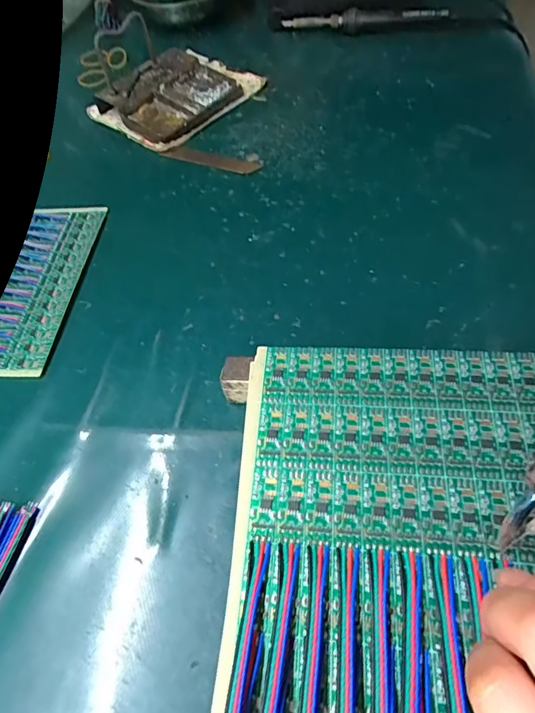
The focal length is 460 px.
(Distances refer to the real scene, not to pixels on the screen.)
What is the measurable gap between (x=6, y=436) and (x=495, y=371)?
0.919ft

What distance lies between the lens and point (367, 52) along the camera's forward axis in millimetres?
513

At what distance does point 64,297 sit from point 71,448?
121 mm

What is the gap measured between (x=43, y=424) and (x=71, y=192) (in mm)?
220

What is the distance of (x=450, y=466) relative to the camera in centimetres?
20.1

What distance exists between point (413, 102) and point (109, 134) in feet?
0.99

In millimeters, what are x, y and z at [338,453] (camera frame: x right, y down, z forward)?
(32, 44, 209)

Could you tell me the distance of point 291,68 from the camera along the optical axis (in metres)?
0.51

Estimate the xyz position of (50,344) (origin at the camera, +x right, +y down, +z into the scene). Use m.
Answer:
(-0.148, -0.008, 0.315)

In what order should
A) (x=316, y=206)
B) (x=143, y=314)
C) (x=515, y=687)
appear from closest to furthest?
(x=515, y=687) → (x=143, y=314) → (x=316, y=206)

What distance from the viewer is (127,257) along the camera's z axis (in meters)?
0.36

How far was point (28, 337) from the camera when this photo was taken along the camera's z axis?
1.043ft

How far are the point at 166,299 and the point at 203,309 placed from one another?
1.24 inches

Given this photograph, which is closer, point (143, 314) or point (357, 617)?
point (357, 617)

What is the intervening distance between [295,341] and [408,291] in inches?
3.47

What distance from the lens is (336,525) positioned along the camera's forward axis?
192 millimetres

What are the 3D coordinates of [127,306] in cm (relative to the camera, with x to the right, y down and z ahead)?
(-10.2, -3.7, 33.5)

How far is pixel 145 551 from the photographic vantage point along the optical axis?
237mm

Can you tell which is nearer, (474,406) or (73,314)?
(474,406)

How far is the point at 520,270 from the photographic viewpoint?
1.041ft

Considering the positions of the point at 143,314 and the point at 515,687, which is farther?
the point at 143,314

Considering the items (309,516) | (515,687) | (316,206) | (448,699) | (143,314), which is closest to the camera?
(515,687)

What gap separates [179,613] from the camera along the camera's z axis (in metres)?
0.22
